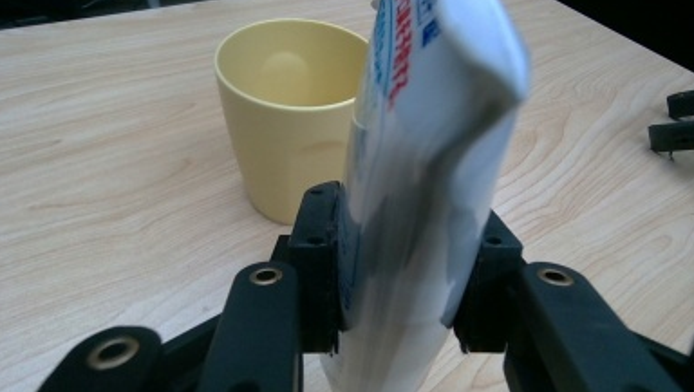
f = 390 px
proximity winner the tube at (436, 129) vs the mug at (282, 111) ... the tube
Euclidean distance the tube at (436, 129) to the mug at (282, 111) ... 130mm
measured depth of point (304, 259) ... 79mm
distance camera to point (85, 183) ... 259mm
sensor-to-point (71, 196) distance ... 251mm
